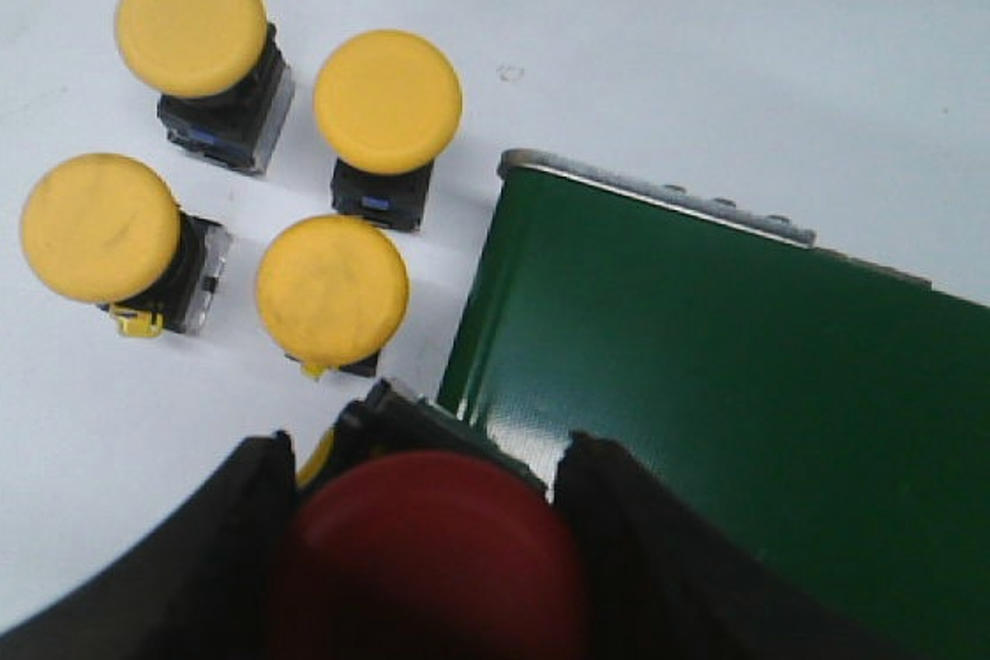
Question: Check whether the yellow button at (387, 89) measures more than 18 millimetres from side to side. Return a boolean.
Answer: True

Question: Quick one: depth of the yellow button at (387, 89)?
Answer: Around 22.1 centimetres.

